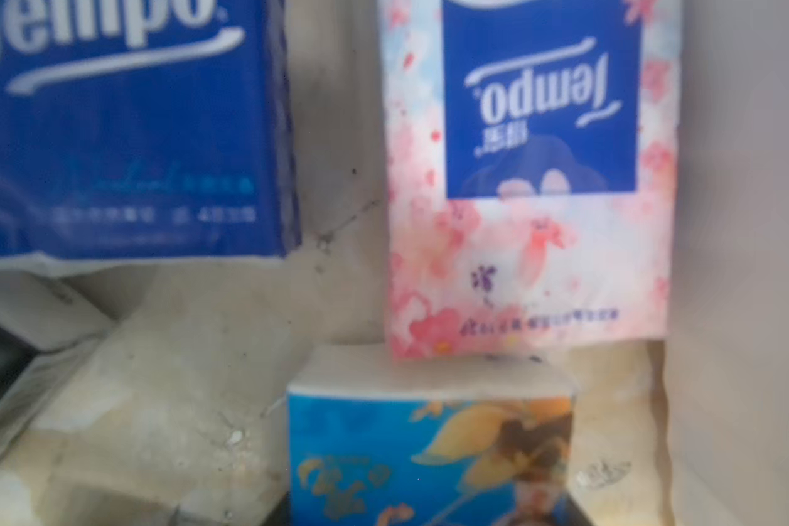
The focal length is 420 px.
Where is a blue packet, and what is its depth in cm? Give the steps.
Position in the image: (429, 449)
Edges: (291, 493), (563, 493)
Span in pixels = 563 - 291 = 272 px
Actual span ≈ 4.6 cm
Depth = focal length * actual span / span in pixels = 420 * 4.6 / 272 = 7.1 cm
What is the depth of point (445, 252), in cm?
6.8
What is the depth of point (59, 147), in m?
0.06
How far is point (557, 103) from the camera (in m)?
0.07
